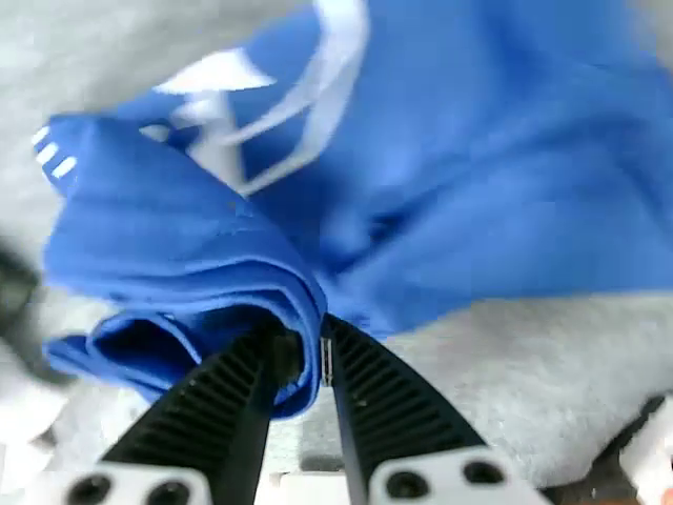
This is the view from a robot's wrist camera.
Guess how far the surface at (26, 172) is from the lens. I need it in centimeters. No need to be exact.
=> ~20 centimeters
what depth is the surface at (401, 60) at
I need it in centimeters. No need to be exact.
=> ~17 centimeters
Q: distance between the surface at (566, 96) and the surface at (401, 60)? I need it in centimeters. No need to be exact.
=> ~6 centimeters
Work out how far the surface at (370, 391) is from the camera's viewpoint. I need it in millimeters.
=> ~96 millimeters
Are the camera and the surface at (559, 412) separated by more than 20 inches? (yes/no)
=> no
